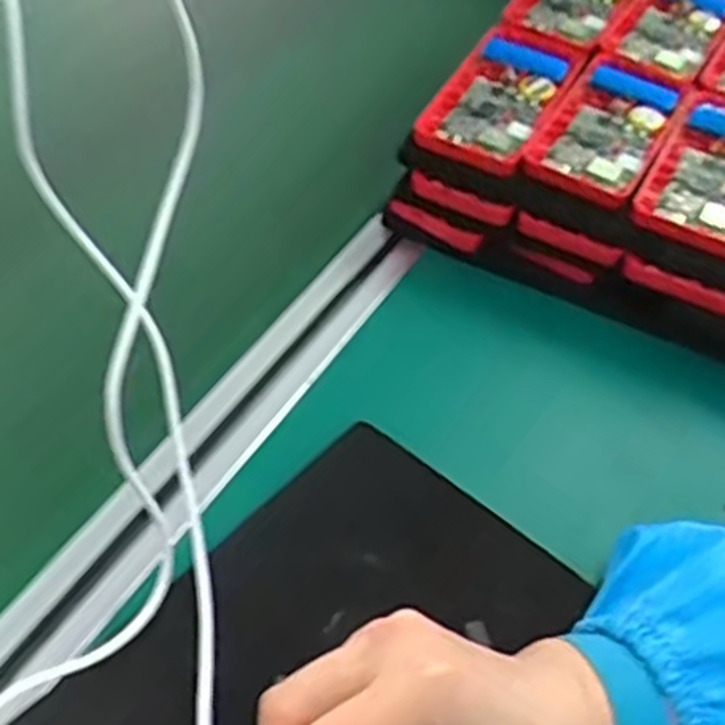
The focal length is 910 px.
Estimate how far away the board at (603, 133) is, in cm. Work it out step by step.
Opposite edges: (628, 68), (571, 194)
Real span ≈ 7.7 cm
Span in pixels = √((628 - 571)² + (194 - 68)²) = 138 px
Distance = focal length · real span / span in pixels = 910 · 7.7 / 138 = 50.8 cm
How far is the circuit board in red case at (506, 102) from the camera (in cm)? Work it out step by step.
Opposite edges: (530, 44), (454, 162)
Real span ≈ 8.1 cm
Span in pixels = √((530 - 454)² + (162 - 44)²) = 140 px
Distance = focal length · real span / span in pixels = 910 · 8.1 / 140 = 52.6 cm
